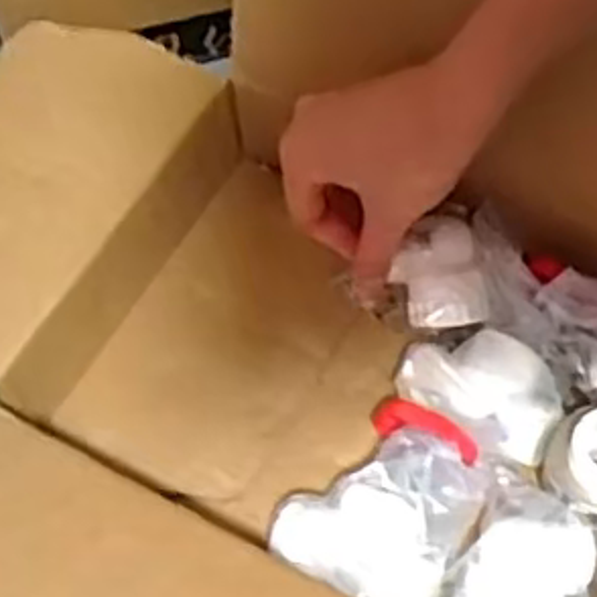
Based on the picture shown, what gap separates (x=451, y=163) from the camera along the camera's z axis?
1.574ft

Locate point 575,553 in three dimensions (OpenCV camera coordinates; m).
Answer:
(0.114, 0.105, 0.479)

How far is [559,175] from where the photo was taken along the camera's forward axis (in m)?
0.527

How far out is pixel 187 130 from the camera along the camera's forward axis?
57.6cm

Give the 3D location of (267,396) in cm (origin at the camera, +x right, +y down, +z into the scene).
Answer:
(-1.5, 4.7, 56.3)

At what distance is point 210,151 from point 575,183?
0.584ft

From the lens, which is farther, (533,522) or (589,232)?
(589,232)

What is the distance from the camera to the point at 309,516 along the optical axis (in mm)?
496

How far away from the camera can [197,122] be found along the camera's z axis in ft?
1.894

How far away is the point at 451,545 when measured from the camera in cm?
47.8

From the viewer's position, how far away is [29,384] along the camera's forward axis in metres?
0.570

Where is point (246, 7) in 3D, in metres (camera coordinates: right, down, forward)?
(-0.023, -0.132, 0.563)

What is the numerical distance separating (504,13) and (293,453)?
0.709ft

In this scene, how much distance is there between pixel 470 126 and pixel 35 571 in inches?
9.25

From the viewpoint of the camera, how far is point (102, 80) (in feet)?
1.944

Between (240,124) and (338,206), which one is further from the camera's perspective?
(240,124)

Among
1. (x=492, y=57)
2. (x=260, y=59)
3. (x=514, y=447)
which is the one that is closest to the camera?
(x=492, y=57)

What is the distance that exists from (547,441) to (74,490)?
199mm

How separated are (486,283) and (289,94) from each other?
0.134 meters

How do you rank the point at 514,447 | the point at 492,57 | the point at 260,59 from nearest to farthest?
1. the point at 492,57
2. the point at 514,447
3. the point at 260,59

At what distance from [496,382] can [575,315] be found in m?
0.048

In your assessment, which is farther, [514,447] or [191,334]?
[191,334]

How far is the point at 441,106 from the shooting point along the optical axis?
0.477 m
